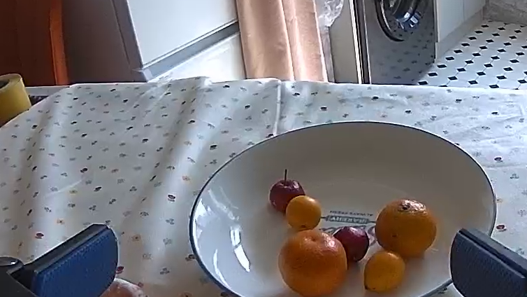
Question: For a time-of-flight sensor at the lens, would the small red fruit at 354,237 or the yellow roll at 0,99 return its echo later? Pick the small red fruit at 354,237 or the yellow roll at 0,99.
A) the yellow roll B) the small red fruit
Answer: A

Question: If we keep only the pixel columns to the right of the yellow roll at 0,99's center, is the small red fruit at 354,237's center kept?
A) no B) yes
Answer: B

Question: Switching sharp focus from the yellow roll at 0,99 to the orange at 310,260, should the focus distance move nearer or farther?
A) nearer B) farther
Answer: A

Question: Rejecting the object shown higher in the frame, which of the orange at 310,260 or the yellow roll at 0,99 would be chosen?
A) the orange B) the yellow roll
Answer: A

Question: Seen from the camera, does reaching the yellow roll at 0,99 from its left put the hand between the small red fruit at 354,237 and the yellow roll at 0,99?
A) no B) yes
Answer: A

Question: If each were laid down on its own shelf, which would need the longer shelf, the white bowl at 354,168 or the orange at 310,260?
A) the white bowl B) the orange
Answer: A

